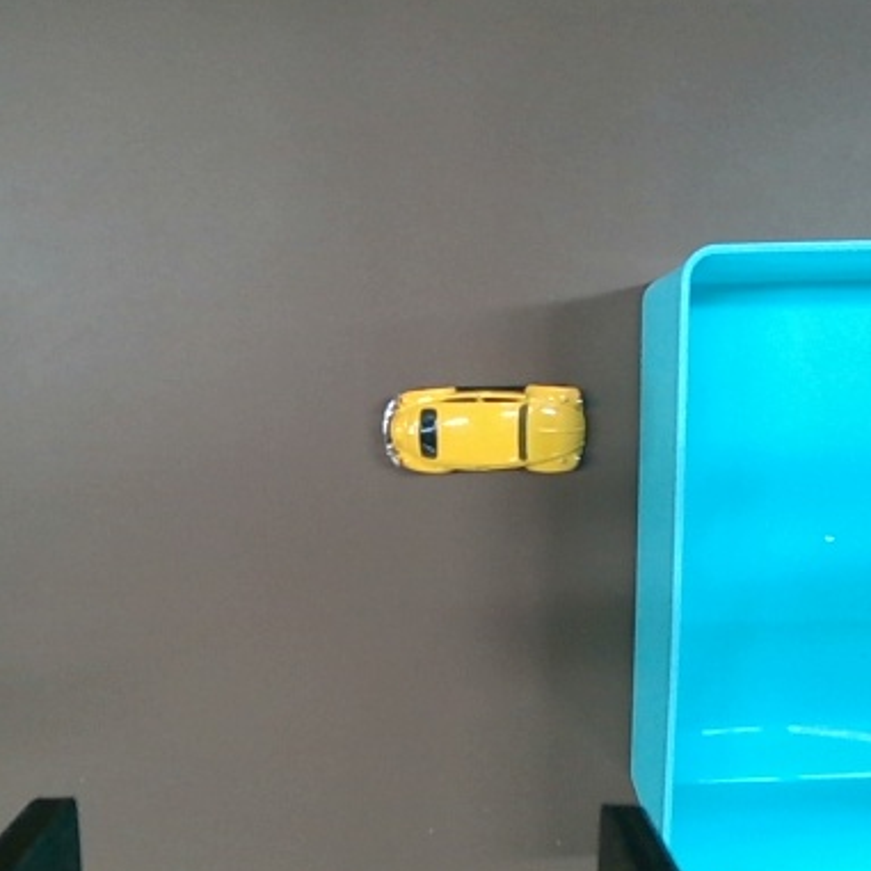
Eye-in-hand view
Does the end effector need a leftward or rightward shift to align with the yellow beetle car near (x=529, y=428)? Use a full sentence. In this image, the yellow beetle car near (x=529, y=428) sits on the gripper's right.
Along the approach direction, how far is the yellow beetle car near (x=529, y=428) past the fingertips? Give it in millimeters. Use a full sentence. Ignoring sideways offset, the yellow beetle car near (x=529, y=428) is ahead of the fingertips along the approach axis by 309 mm.
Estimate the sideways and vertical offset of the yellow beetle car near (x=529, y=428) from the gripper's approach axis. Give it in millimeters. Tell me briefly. Shift 78 mm right and 63 mm up.
